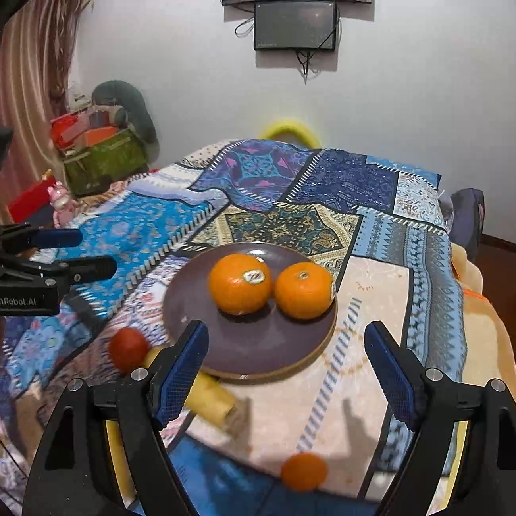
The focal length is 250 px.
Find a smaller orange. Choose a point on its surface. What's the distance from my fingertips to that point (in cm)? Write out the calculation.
Where the fingertips would meet: pixel (286, 330), depth ≈ 12.9 cm
Smaller orange: pixel (303, 290), depth ≈ 24.0 cm
Forward = object depth − fingertip depth = 24.0 − 12.9 = 11.1 cm
Right of the fingertips ≈ 1.8 cm
Down from the fingertips ≈ -0.9 cm
Distance = √(forward² + right² + down²) = √(11.1² + 1.8² + (-0.9)²) = 11.3 cm
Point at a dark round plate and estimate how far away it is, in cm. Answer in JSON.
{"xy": [197, 313], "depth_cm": 26.1}
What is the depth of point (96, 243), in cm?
31.7
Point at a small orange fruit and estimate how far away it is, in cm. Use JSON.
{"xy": [303, 471], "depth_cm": 13.3}
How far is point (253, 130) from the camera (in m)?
1.231
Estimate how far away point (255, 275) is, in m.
0.245
